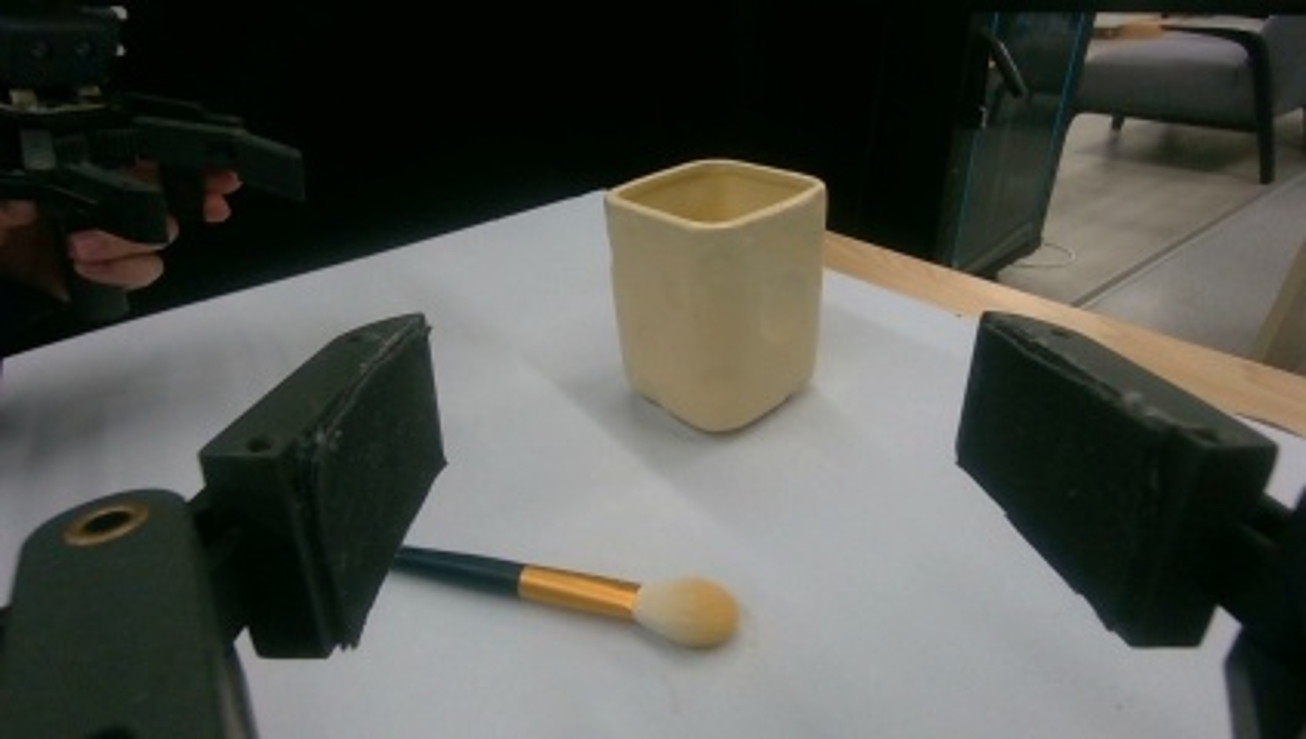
Prompt: is the cup at (716, 287) down or up from the brush at (596, 592) in the frame
Response: up

Prompt: I'm curious, is the cup at (716, 287) narrower than 5 centimetres? (yes/no)
Response: No.

